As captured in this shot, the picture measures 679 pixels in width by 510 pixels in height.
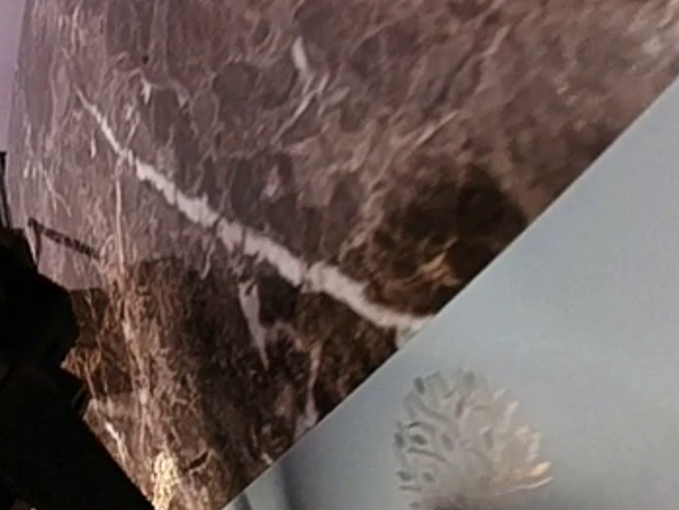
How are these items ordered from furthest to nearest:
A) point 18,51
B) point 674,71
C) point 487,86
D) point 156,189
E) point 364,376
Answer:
1. point 18,51
2. point 156,189
3. point 364,376
4. point 487,86
5. point 674,71

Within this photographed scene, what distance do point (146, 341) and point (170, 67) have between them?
86 mm

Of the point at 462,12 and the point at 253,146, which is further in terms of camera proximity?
the point at 253,146

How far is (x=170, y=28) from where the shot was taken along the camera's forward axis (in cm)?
18.4

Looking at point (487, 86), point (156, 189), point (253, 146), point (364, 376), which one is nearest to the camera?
point (487, 86)

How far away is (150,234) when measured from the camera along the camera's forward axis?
19.9 cm

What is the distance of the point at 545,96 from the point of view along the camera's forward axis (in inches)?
3.07

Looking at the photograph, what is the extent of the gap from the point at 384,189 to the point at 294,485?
6.4cm

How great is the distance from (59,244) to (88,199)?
7.1cm

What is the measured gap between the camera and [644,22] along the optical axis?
66 mm

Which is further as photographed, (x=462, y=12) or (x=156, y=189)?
(x=156, y=189)

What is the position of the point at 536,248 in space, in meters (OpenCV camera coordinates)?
(0.024, -0.001, 0.080)

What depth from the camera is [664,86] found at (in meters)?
0.064

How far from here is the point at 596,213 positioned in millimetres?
72

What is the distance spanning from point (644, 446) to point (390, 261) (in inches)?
1.97

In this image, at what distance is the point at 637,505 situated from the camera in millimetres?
67

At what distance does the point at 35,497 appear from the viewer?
97mm

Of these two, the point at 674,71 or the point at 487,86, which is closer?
the point at 674,71

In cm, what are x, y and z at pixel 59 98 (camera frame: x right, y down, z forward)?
(-15.0, -8.1, 32.7)

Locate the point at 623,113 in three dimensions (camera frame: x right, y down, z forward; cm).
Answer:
(3.2, -1.6, 6.9)

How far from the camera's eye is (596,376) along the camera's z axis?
0.237 ft

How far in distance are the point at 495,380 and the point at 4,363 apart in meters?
0.079
